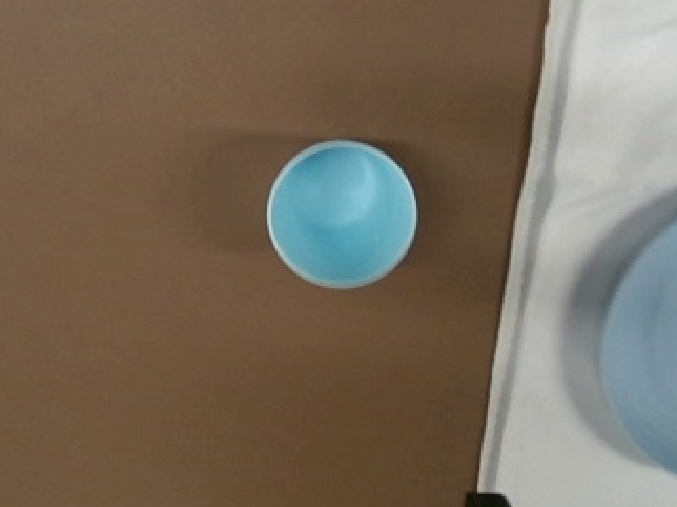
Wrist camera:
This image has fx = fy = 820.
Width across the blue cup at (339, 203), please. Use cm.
8.3 centimeters.
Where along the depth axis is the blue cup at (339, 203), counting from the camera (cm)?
48.2 centimeters.
